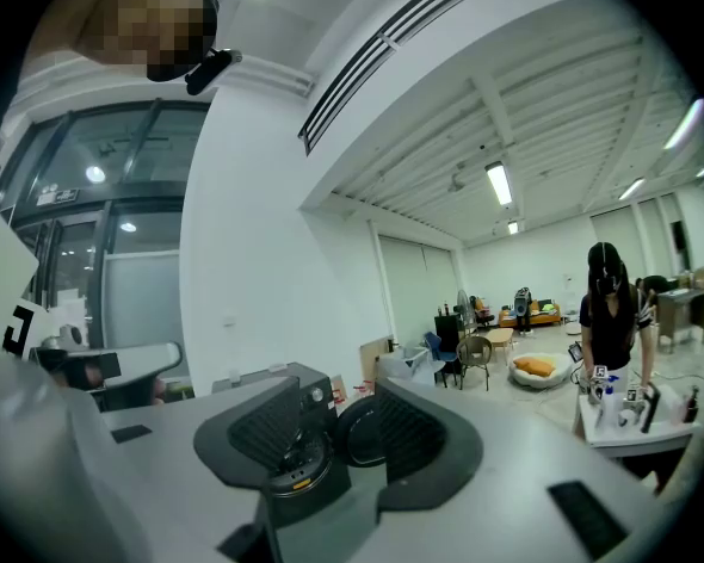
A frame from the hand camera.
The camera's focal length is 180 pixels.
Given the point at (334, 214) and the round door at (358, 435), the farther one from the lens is the point at (334, 214).
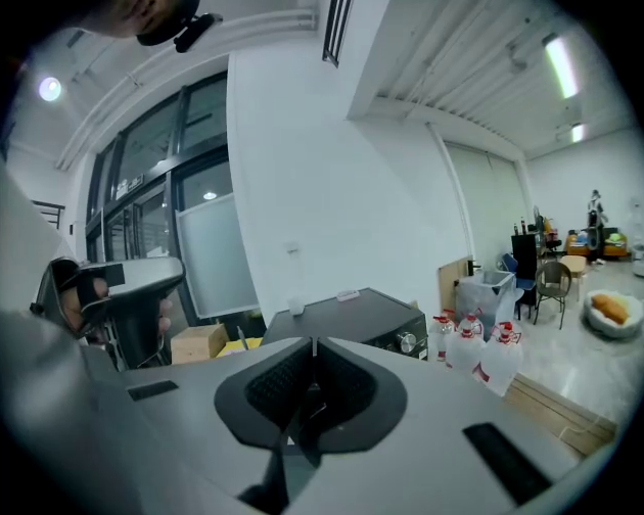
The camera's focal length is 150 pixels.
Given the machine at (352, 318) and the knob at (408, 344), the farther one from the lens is the machine.
